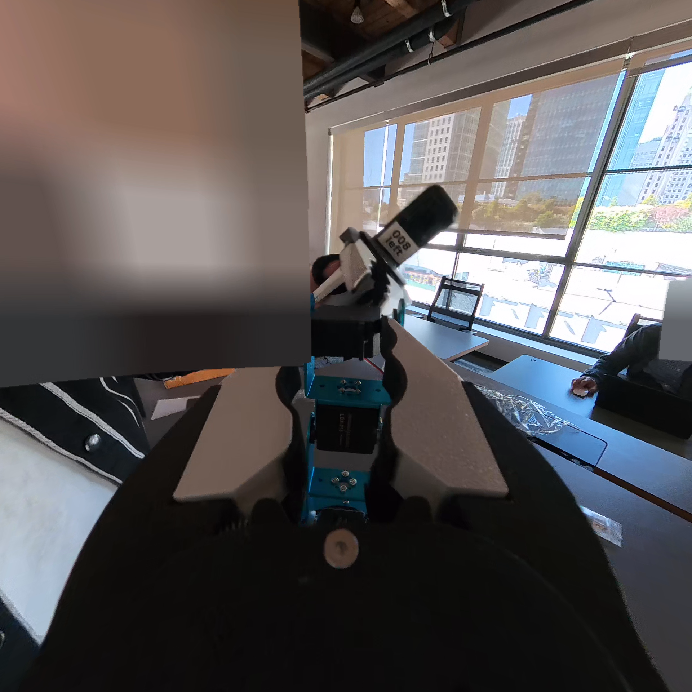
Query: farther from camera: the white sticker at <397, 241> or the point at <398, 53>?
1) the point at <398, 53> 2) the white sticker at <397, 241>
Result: 1) the point at <398, 53>
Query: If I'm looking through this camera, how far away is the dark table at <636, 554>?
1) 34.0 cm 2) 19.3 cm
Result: 1) 34.0 cm
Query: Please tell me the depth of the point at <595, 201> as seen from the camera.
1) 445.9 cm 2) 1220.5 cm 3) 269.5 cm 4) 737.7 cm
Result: 3) 269.5 cm
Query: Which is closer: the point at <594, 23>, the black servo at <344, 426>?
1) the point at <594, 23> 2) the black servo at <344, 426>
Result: 2) the black servo at <344, 426>
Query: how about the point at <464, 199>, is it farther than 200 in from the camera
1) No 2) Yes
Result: 1) No
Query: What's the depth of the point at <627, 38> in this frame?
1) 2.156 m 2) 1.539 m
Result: 1) 2.156 m
